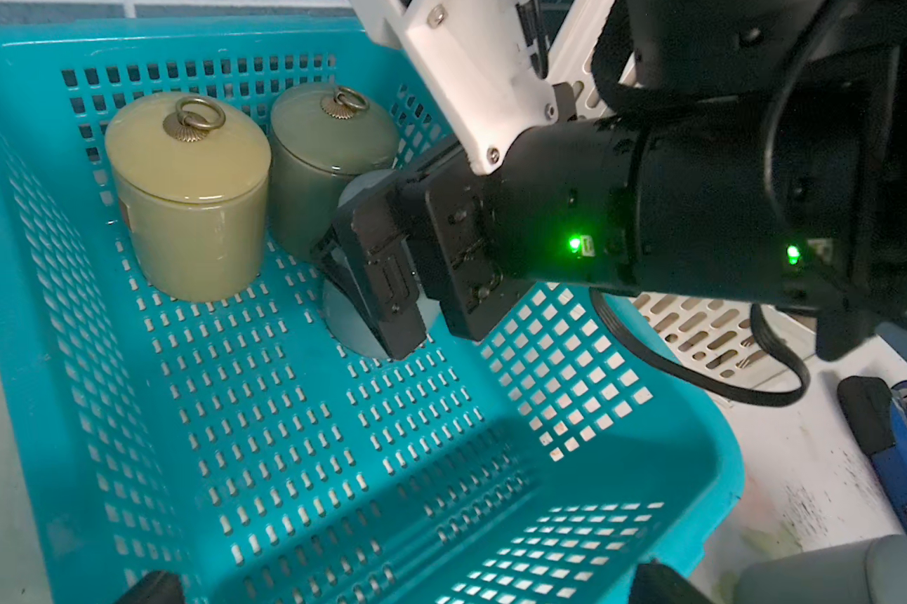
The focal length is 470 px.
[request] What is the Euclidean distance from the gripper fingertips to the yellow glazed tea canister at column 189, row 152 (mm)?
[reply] about 216mm
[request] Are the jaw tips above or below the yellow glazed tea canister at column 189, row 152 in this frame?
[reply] below
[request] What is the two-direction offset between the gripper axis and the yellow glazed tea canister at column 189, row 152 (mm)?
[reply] left 109mm, up 45mm
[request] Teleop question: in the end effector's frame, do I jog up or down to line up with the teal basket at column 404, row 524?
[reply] down
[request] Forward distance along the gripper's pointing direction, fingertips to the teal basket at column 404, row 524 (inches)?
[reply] about 4.7in
